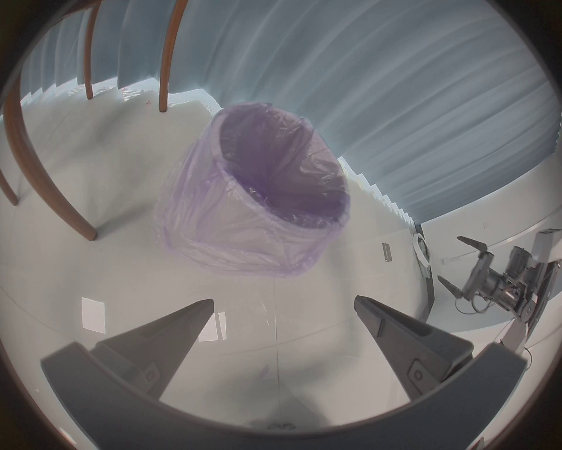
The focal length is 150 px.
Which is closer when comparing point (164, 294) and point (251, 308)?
point (164, 294)

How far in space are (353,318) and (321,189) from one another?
0.51m

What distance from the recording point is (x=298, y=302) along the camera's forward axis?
0.39m

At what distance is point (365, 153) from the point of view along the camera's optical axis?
2.312ft

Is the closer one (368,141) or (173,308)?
(173,308)

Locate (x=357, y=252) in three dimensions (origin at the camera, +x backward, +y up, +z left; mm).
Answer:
(-617, -119, -334)

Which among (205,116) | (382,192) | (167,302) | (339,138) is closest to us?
(167,302)

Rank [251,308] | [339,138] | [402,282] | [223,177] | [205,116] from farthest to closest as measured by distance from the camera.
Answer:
1. [402,282]
2. [339,138]
3. [205,116]
4. [251,308]
5. [223,177]

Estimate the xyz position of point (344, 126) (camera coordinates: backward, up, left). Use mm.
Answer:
(-589, 456, -294)

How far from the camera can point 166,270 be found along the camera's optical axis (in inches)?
10.08

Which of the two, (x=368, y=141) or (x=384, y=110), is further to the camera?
(x=368, y=141)

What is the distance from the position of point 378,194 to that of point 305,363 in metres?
1.14

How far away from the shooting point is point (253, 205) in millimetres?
147

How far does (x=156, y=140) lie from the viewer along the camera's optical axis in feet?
1.04

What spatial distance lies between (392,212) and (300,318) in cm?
117.2

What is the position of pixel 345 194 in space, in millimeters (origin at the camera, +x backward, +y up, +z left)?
(-233, 50, -105)

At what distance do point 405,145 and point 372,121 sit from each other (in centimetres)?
27.2

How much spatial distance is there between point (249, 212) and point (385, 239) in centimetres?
99.4

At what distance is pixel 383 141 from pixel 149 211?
0.96m

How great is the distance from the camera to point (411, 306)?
0.89 metres

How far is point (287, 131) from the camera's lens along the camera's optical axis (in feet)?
0.77

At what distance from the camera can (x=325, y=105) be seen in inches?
18.68

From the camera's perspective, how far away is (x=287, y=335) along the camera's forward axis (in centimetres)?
33.6
